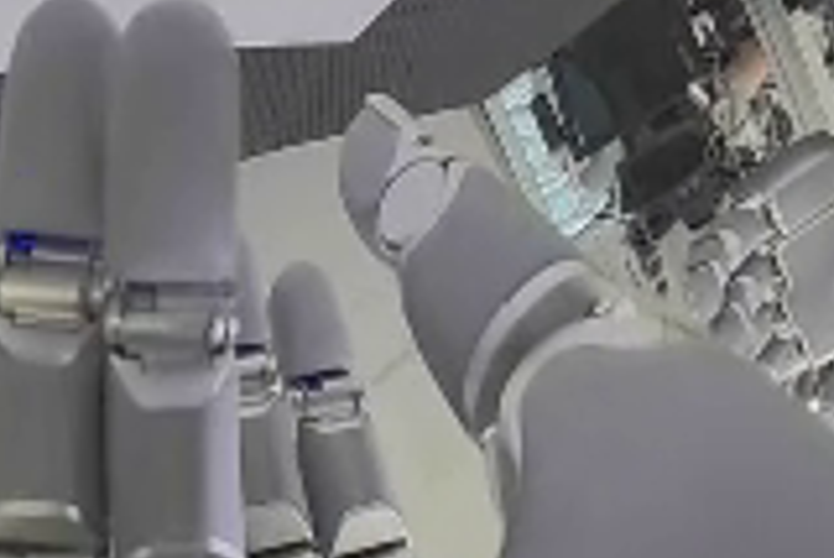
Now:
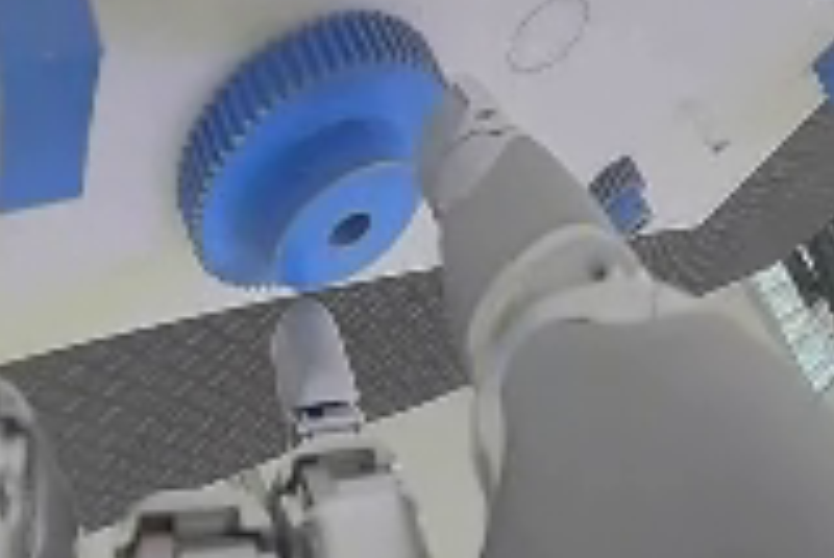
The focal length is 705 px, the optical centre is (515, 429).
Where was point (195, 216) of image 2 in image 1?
out of view
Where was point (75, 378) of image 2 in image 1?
out of view
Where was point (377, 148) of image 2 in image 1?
out of view
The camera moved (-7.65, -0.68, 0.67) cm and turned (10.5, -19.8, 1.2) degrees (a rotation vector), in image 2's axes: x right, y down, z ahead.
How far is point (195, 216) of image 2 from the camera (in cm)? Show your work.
Match in image 1: out of view, so can't triangulate
Estimated depth ~ 12.6 cm
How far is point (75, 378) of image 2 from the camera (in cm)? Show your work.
Match in image 1: out of view, so can't triangulate
Estimated depth ~ 17.2 cm
